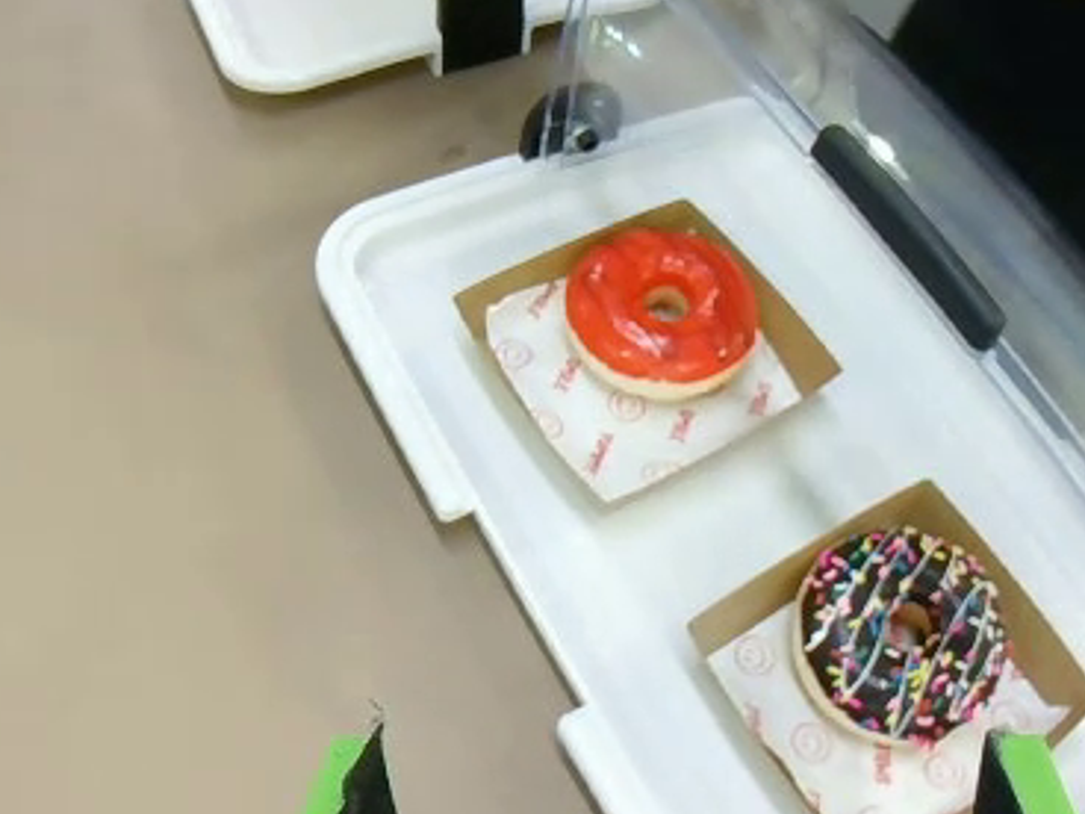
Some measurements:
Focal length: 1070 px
Q: Cropping away the lower part of the picture bit by bit, which of the red donut at pixel (664, 308) or the sprinkled donut at pixel (900, 653) is the last to remain?
A: The red donut.
Q: If this image were projected onto a see-through screen, is the sprinkled donut at pixel (900, 653) on the right or left for viewers behind the screen?
A: Left.
Q: If the sprinkled donut at pixel (900, 653) were pushed sideways toward the image's middle, would it go right or left?
A: Left.
